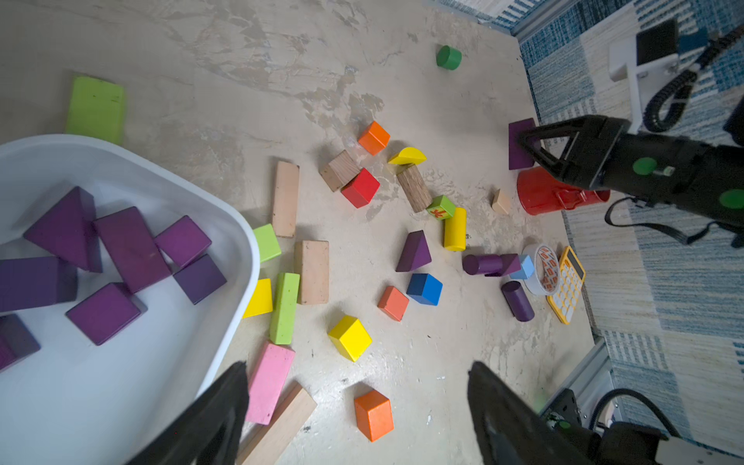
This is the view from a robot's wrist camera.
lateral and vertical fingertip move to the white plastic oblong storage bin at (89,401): Left 7.7 in, down 4.1 in
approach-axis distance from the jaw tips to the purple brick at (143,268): 4.1 in
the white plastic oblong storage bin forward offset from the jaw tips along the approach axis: 2.0 in
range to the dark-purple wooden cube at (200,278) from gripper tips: 7.2 in
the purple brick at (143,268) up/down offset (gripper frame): Down 1.2 in
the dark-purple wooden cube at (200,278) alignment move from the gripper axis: Left 5.3 in, down 1.9 in
